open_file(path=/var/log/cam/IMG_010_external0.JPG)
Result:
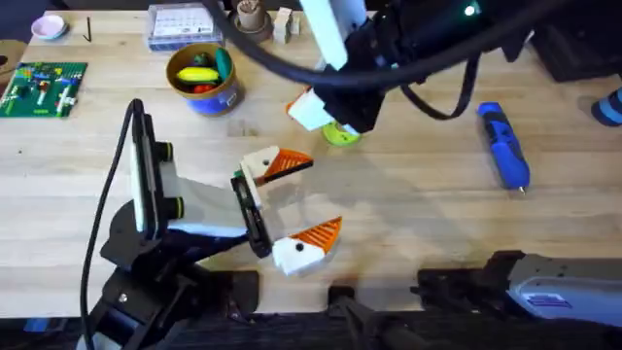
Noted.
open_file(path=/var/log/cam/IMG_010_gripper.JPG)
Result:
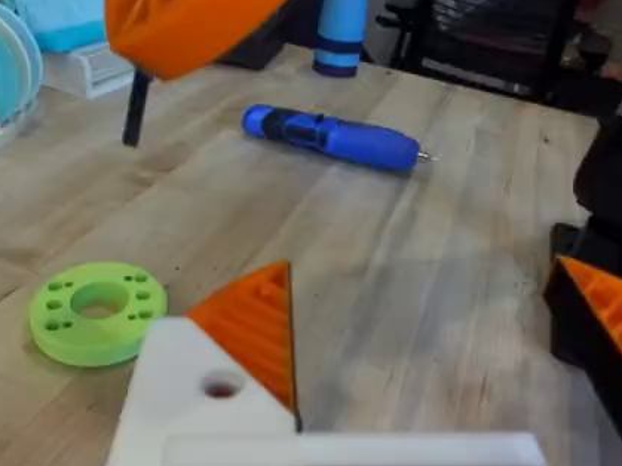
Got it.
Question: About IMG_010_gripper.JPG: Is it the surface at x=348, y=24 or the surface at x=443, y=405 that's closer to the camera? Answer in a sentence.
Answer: It's the surface at x=443, y=405.

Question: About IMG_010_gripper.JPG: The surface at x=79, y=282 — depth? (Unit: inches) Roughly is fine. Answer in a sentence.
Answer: It's roughly 15 inches from the lens.

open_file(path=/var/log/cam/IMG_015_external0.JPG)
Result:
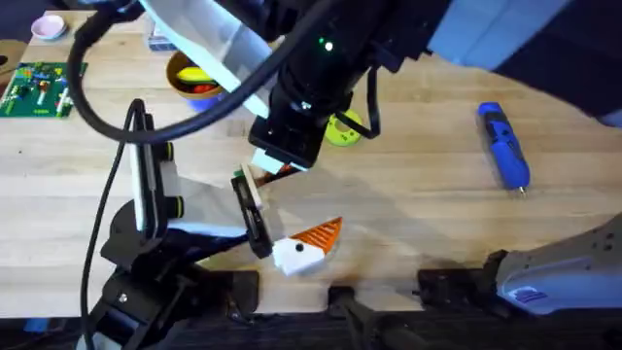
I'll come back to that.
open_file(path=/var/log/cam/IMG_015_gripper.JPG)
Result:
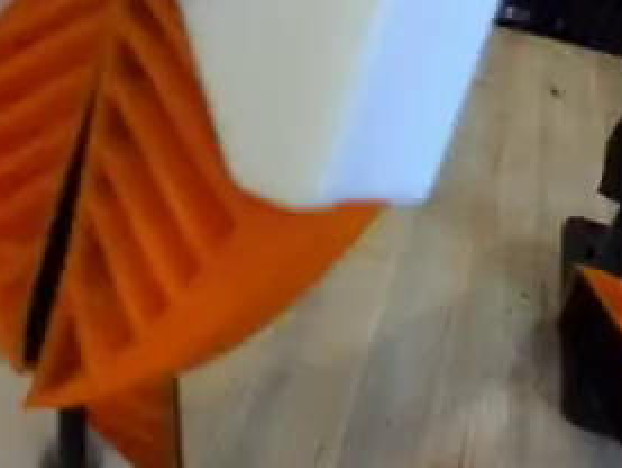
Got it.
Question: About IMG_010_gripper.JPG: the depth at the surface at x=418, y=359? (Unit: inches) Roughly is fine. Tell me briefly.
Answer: Depth: 16 inches.

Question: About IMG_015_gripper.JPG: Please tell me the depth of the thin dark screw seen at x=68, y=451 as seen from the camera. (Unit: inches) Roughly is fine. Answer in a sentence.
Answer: Its depth is about 4 inches.

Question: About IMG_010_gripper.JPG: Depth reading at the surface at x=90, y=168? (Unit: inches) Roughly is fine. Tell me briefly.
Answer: 22 inches or so.

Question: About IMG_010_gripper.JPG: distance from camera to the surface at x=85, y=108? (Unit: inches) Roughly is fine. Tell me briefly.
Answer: Approximately 26 inches.

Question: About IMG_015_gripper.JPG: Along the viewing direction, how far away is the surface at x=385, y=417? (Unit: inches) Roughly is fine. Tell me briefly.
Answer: 16 inches, roughly.

